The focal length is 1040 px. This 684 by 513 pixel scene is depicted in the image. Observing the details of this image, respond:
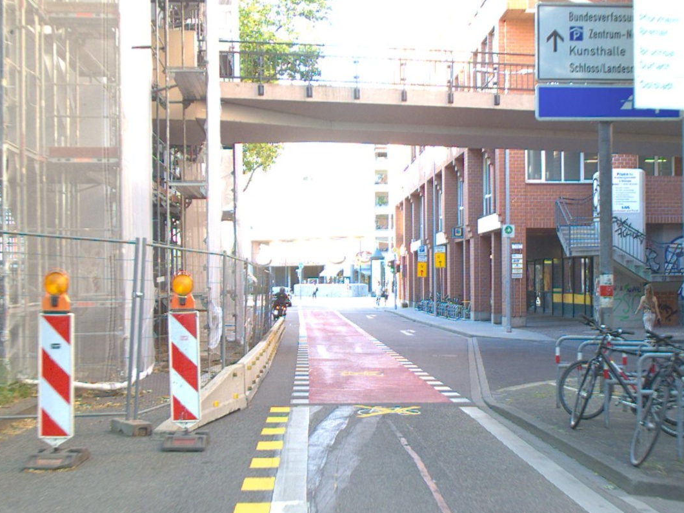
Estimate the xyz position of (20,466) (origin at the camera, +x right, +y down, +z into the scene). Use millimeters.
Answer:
(-2814, 1758, 9293)

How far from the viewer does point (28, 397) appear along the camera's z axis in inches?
531

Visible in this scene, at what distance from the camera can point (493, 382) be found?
1781 cm

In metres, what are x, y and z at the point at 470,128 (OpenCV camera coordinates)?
(2.99, -2.85, 24.30)

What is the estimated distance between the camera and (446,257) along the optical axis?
178 feet

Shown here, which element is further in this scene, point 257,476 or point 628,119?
point 628,119

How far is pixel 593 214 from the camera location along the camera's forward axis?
3953 cm

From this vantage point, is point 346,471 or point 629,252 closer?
point 346,471

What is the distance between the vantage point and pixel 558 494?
8.01 meters

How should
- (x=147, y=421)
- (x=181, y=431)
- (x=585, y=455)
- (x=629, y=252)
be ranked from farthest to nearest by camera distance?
(x=629, y=252)
(x=147, y=421)
(x=181, y=431)
(x=585, y=455)

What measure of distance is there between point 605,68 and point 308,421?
269 inches

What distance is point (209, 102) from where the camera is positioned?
64.2ft

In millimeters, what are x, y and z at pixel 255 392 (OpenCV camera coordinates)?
(-1172, 1745, 14119)

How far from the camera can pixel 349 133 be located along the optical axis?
79.3 ft

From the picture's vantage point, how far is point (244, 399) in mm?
13094

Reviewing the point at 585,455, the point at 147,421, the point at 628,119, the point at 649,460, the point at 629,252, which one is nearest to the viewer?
the point at 649,460

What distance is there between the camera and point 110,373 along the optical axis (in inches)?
719

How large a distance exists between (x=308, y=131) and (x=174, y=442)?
14.7 metres

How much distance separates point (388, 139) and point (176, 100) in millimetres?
5123

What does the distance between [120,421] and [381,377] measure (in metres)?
8.15

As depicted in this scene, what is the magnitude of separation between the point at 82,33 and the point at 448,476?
10.5 m

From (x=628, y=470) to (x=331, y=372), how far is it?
12.0m

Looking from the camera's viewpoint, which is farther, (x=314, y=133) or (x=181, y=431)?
(x=314, y=133)
